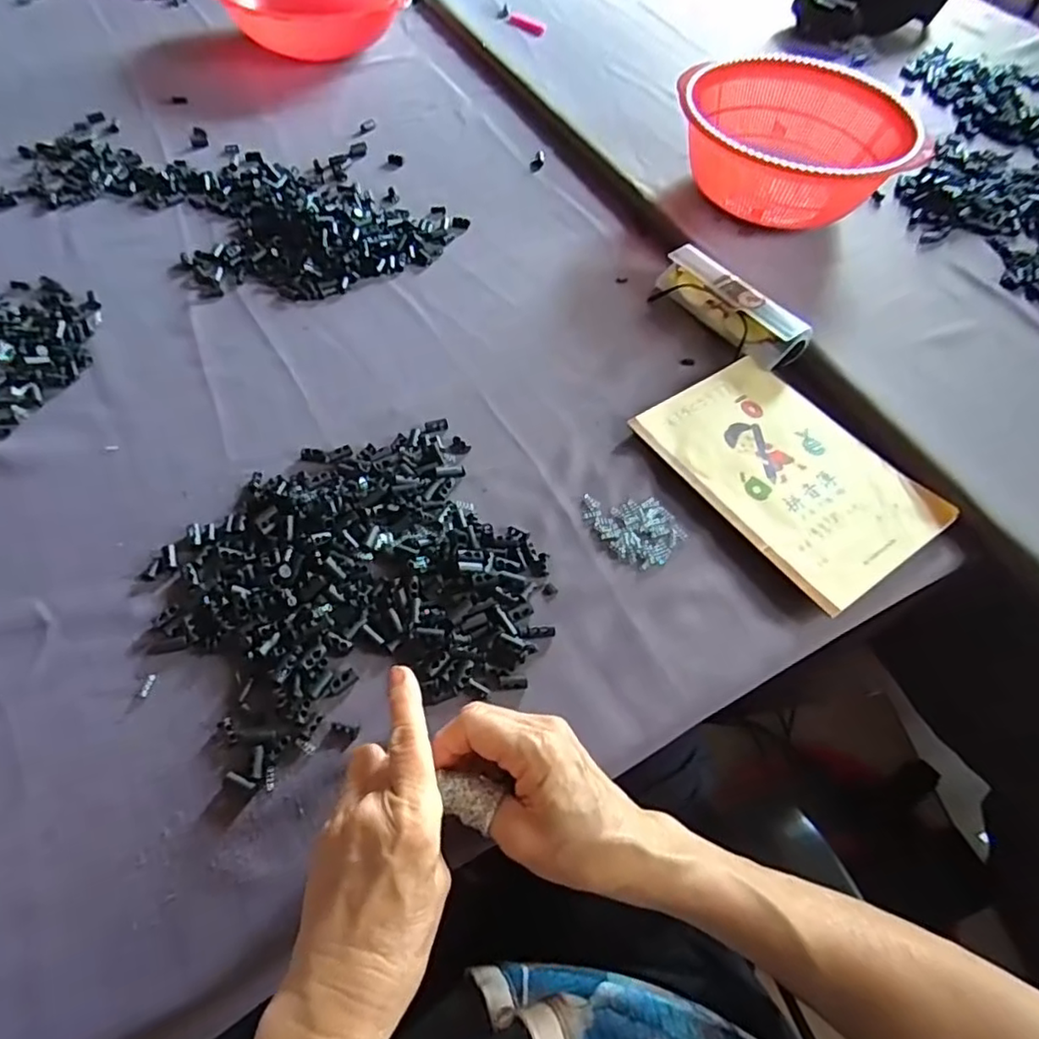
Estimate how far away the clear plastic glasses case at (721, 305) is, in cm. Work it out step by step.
Edges: (666, 268), (802, 351)
True size ~ 14.5 cm
Apparent size = sqrt((802 - 666)**2 + (351 - 268)**2) = 159 px
Focal length ~ 620 px
Depth = focal length * true size / apparent size = 620 * 14.5 / 159 = 56.5 cm
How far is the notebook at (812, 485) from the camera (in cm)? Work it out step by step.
Edges: (695, 382), (895, 570)
True size ~ 21.3 cm
Apparent size = sqrt((895 - 695)**2 + (570 - 382)**2) = 274 px
Depth = focal length * true size / apparent size = 620 * 21.3 / 274 = 48.2 cm
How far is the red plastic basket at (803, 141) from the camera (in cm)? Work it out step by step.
Edges: (687, 145), (929, 146)
True size ~ 25.6 cm
Apparent size = sqrt((929 - 687)**2 + (146 - 145)**2) = 242 px
Depth = focal length * true size / apparent size = 620 * 25.6 / 242 = 65.6 cm
